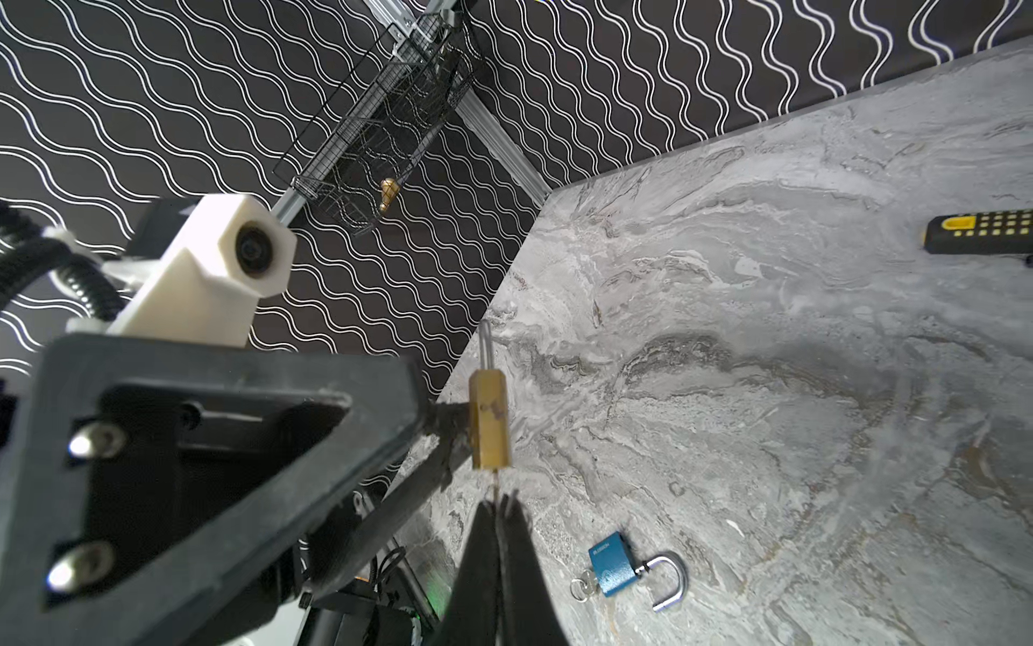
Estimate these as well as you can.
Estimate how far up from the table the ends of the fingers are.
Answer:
27.9cm
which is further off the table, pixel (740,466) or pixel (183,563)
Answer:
Pixel (183,563)
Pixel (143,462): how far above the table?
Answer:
35.0cm
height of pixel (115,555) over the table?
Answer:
34.4cm
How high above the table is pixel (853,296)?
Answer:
0.0cm
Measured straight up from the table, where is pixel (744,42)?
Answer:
8.8cm
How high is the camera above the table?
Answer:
35.3cm
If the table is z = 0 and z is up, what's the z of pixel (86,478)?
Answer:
35.6cm
